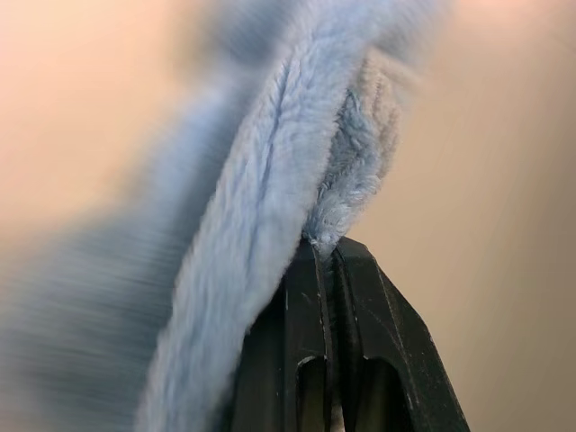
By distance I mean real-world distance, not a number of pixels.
**How far is it from the spot at pixel [364, 402] over to the spot at pixel [355, 253]?**
2.8 centimetres

**In this image, is the spot at pixel [338, 159] over 3 centimetres away from the camera?
A. Yes
B. No**
A

**Please estimate how far the spot at pixel [364, 120] lies from the spot at pixel [338, 159].**
1.1 centimetres

**Camera-to-spot at pixel [283, 244] range?
A. 6.9 centimetres
B. 14.1 centimetres
C. 9.9 centimetres**
A

**What's the camera's distance to the spot at pixel [364, 120]?
A. 5.1 centimetres
B. 3.3 centimetres
C. 2.2 centimetres
D. 7.8 centimetres**
D

**The spot at pixel [283, 244] is how far from the spot at pixel [328, 200]?**
1.5 centimetres

